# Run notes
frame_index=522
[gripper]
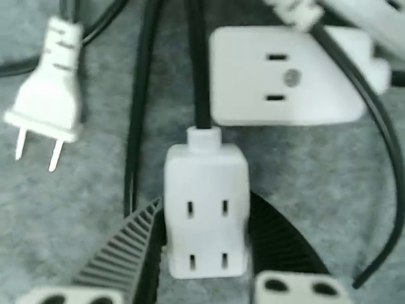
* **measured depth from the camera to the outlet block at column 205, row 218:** 96mm
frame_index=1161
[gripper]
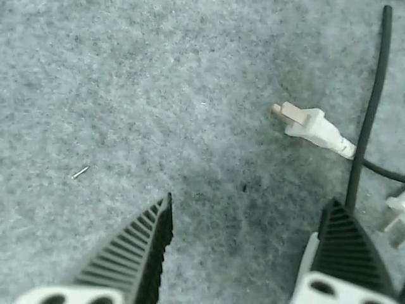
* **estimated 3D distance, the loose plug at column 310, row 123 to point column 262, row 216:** 54mm
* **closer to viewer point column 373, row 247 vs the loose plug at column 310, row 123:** point column 373, row 247
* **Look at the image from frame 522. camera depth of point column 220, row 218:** 97mm
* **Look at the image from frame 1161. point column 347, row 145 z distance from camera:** 151mm
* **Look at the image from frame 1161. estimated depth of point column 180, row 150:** 153mm
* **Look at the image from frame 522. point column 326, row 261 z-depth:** 135mm
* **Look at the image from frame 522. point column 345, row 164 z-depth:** 120mm
